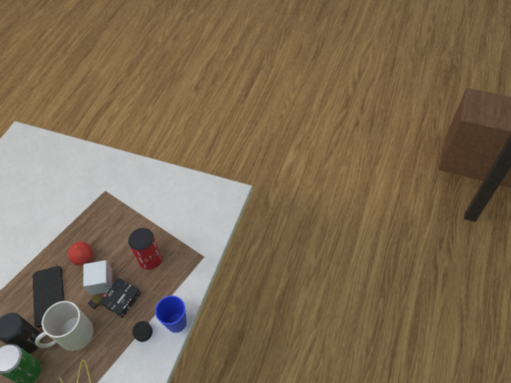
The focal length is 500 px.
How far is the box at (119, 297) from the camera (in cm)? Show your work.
True span ≈ 8.0 cm
Edge pixels: (110, 310), (130, 284)
Span in pixels = √((130 - 110)² + (310 - 284)²) = 33 px
Depth = focal length · true span / span in pixels = 500 · 8.0 / 33 = 121.2 cm
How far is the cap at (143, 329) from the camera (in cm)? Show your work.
True span ≈ 4.7 cm
Edge pixels: (134, 337), (150, 325)
Span in pixels = √((150 - 134)² + (337 - 325)²) = 20 px
Depth = focal length · true span / span in pixels = 500 · 4.7 / 20 = 117.5 cm
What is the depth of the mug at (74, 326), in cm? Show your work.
True span ≈ 11.8 cm
Edge pixels: (42, 323), (92, 328)
Span in pixels = √((92 - 42)² + (328 - 323)²) = 50 px
Depth = focal length · true span / span in pixels = 500 · 11.8 / 50 = 118.0 cm
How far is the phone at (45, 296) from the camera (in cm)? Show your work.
True span ≈ 7.9 cm
Edge pixels: (34, 297), (63, 296)
Span in pixels = √((63 - 34)² + (297 - 296)²) = 29 px
Depth = focal length · true span / span in pixels = 500 · 7.9 / 29 = 136.2 cm
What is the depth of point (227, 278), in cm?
205.2
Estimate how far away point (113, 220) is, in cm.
145.1
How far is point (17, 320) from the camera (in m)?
1.16
